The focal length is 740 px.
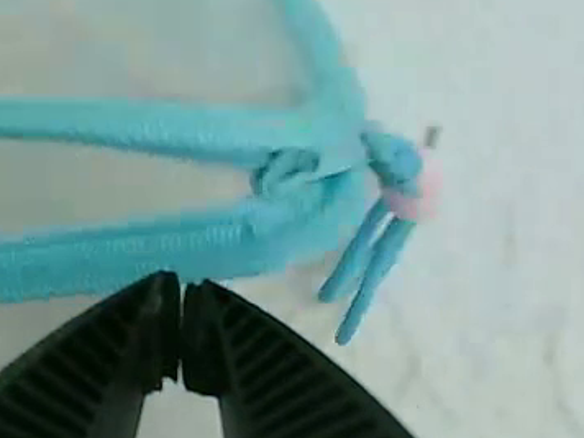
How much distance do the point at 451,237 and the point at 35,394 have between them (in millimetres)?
214

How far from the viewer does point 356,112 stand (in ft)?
0.955

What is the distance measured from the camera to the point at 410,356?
290 millimetres

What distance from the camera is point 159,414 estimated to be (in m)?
0.304

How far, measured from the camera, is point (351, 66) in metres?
0.292

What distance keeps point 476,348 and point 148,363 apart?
0.634 feet

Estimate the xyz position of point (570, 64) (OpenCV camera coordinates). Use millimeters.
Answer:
(99, -56, 282)

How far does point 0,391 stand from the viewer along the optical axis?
9.6 cm

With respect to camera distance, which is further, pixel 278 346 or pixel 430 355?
pixel 430 355

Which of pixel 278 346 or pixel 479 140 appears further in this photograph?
pixel 479 140

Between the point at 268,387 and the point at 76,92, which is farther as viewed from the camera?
the point at 76,92

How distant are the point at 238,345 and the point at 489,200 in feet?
0.629

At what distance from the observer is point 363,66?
0.291 meters

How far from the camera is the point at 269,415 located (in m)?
0.099

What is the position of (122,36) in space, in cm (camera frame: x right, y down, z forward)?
(-7.1, -7.7, 30.5)

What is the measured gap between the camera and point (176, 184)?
30.3 centimetres

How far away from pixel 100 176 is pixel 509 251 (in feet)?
0.535
